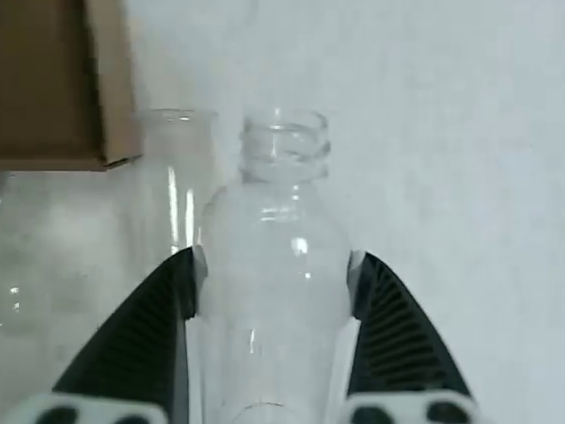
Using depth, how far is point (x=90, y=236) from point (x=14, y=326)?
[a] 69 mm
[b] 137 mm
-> [a]
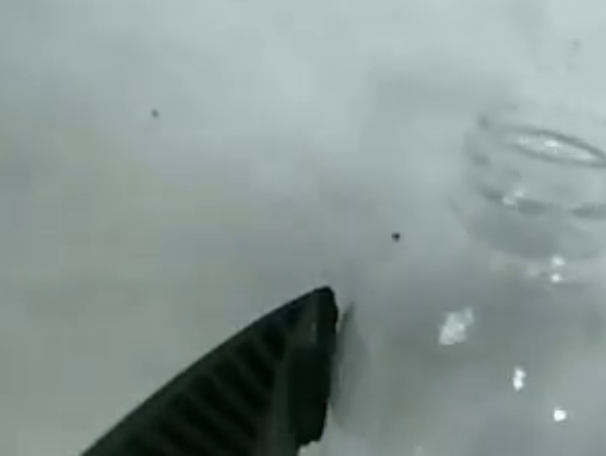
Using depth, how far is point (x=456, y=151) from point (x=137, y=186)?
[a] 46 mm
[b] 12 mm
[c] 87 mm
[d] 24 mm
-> [a]
